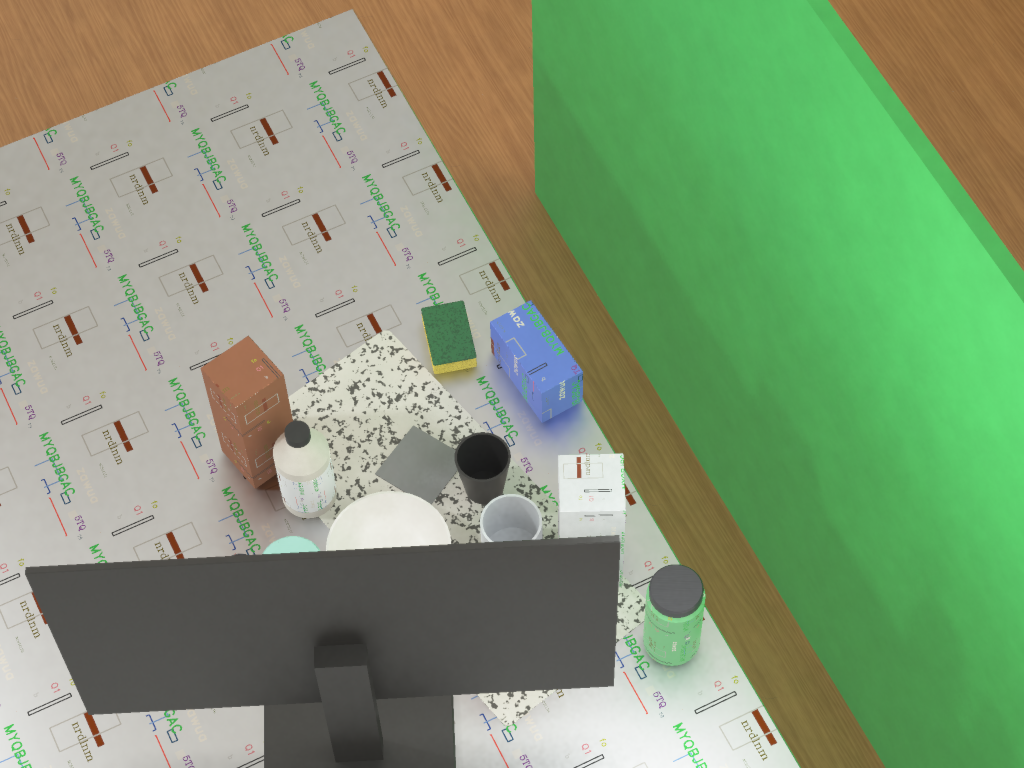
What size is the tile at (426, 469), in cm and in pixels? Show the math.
Physical size ≈ 8.0 cm
Opposite edges: (394, 449), (447, 482)
Size in the image = √((447 − 394)² + (482 − 449)²) = 62 px
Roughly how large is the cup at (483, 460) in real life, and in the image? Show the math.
Physical size ≈ 7.9 cm
Opposite edges: (474, 434), (497, 496)
Size in the image = √((497 − 474)² + (496 − 434)²) = 66 px
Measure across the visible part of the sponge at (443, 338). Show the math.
Physical size ≈ 5.7 cm
Opposite edges: (427, 342), (470, 332)
Size in the image = √((470 − 427)² + (342 − 332)²) = 44 px
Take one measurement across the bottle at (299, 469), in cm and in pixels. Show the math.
Physical size ≈ 6.5 cm
Opposite edges: (277, 475), (331, 463)
Size in the image = √((331 − 277)² + (475 − 463)²) = 55 px
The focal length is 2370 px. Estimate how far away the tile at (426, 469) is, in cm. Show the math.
Distance from the camera = focal length × physical size ÷ size in the image = 2370 × 8.0 ÷ 62 = 305.8 cm
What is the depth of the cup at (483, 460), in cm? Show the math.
Distance from the camera = focal length × physical size ÷ size in the image = 2370 × 7.9 ÷ 66 = 283.7 cm
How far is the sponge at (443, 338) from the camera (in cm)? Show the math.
Distance from the camera = focal length × physical size ÷ size in the image = 2370 × 5.7 ÷ 44 = 307.0 cm
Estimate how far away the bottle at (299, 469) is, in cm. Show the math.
Distance from the camera = focal length × physical size ÷ size in the image = 2370 × 6.5 ÷ 55 = 280.1 cm
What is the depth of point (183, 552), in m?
2.870
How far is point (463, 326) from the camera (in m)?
2.991
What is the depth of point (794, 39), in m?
2.611
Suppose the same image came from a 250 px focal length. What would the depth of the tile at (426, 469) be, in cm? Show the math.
Distance from the camera = focal length × physical size ÷ size in the image = 250 × 8.0 ÷ 62 = 32.3 cm
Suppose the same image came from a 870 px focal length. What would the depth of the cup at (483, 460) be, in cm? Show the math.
Distance from the camera = focal length × physical size ÷ size in the image = 870 × 7.9 ÷ 66 = 104.1 cm
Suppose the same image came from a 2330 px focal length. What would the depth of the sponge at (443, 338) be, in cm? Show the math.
Distance from the camera = focal length × physical size ÷ size in the image = 2330 × 5.7 ÷ 44 = 301.8 cm
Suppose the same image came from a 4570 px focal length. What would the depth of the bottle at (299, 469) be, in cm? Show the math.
Distance from the camera = focal length × physical size ÷ size in the image = 4570 × 6.5 ÷ 55 = 540.1 cm
